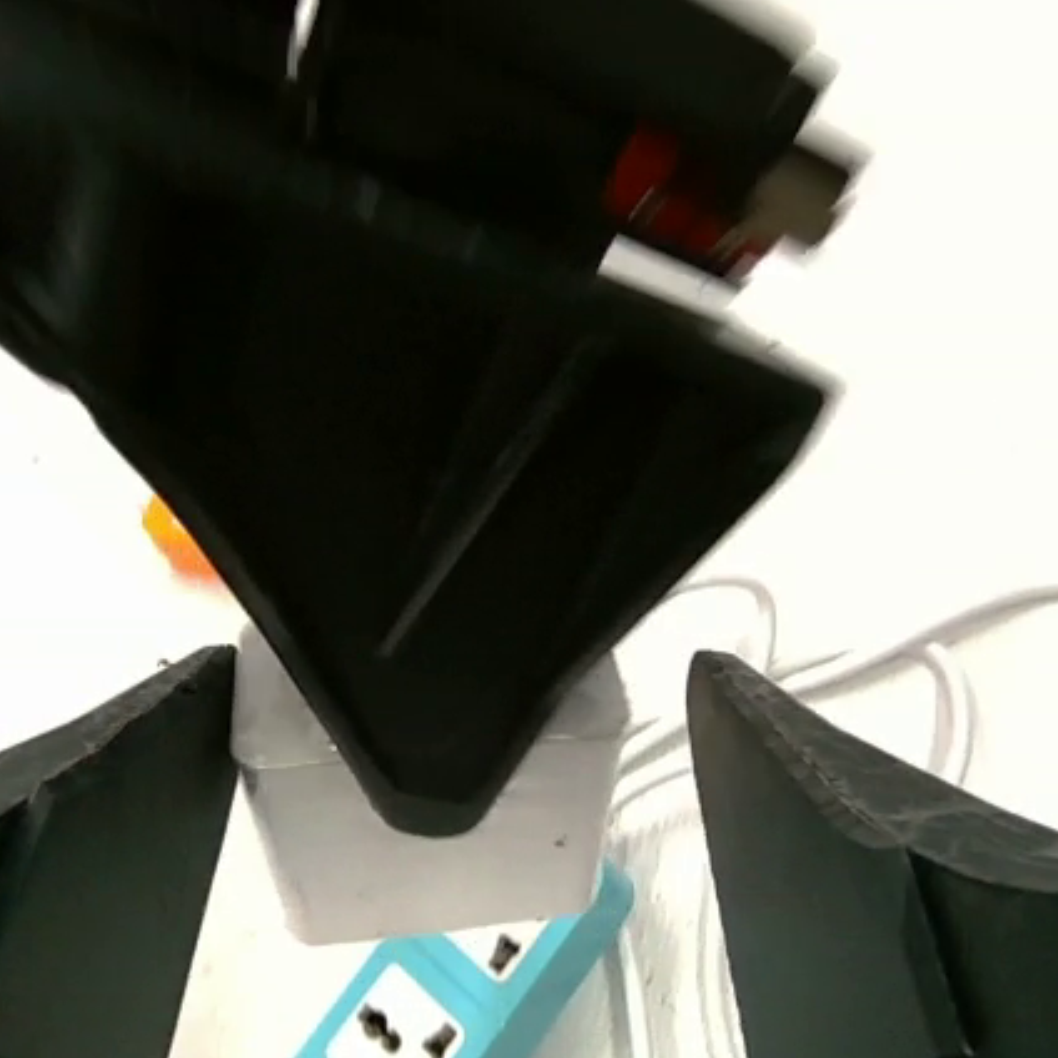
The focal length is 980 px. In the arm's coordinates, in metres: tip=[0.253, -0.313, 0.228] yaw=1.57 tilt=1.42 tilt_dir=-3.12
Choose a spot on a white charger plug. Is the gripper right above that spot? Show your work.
White charger plug: at (358, 879)
Spot straight below the gripper: (462, 673)
Offset right in the picture ≈ -0.018 m
Offset up in the picture ≈ -0.028 m
Picture right, in the arm's axes = (cos(yaw), sin(yaw)) = (cos(1.57), sin(1.57)) = (0.001, 1.000)
Picture up, in the arm's axes = (-sin(yaw), cos(yaw)) = (-1.000, 0.001)
Move = offset right × picture right + offset up × picture up = -0.018 × (0.001, 1.000) + (-0.028) × (-1.000, 0.001) = (0.028, -0.018) m
New position = tip + move = (0.253, -0.313) + (0.028, -0.018) = (0.281, -0.331) m
Length of the move = √(0.028² + (-0.018)²) = 0.033 m
Lined up (within 0.02 m)? 0.033 ≥ 0.02, so no
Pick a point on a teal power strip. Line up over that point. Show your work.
Teal power strip: at (442, 1021)
Spot straight below the gripper: (462, 673)
Offset right in the picture ≈ -0.037 m
Offset up in the picture ≈ -0.033 m
Picture right, in the arm's axes = (cos(yaw), sin(yaw)) = (cos(1.57), sin(1.57)) = (0.001, 1.000)
Picture up, in the arm's axes = (-sin(yaw), cos(yaw)) = (-1.000, 0.001)
Move = offset right × picture right + offset up × picture up = -0.037 × (0.001, 1.000) + (-0.033) × (-1.000, 0.001) = (0.033, -0.037) m
New position = tip + move = (0.253, -0.313) + (0.033, -0.037) = (0.286, -0.350) m
Length of the move = √(0.033² + (-0.037)²) = 0.050 m
Lined up already (within 0.02 m)? 0.050 ≥ 0.02, so no
